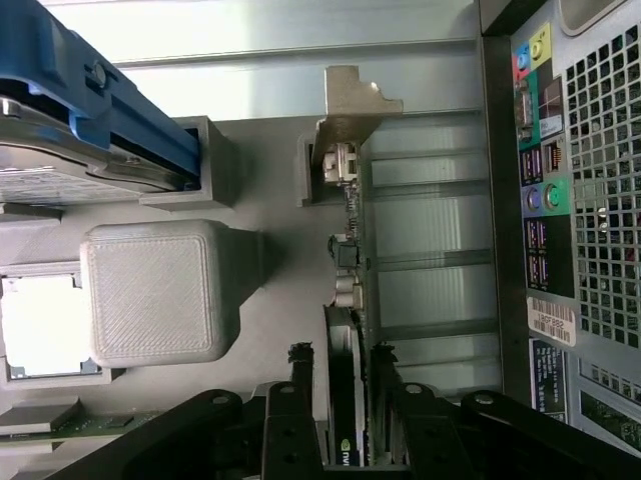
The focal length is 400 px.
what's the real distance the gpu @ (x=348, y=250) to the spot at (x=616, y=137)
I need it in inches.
4.1 in
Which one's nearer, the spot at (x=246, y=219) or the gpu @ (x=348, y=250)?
the gpu @ (x=348, y=250)
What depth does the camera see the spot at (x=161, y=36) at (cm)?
21.7 cm
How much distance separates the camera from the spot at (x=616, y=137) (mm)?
141 mm
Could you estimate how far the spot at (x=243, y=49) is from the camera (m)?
0.217 m
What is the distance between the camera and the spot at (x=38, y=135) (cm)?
8.6 cm
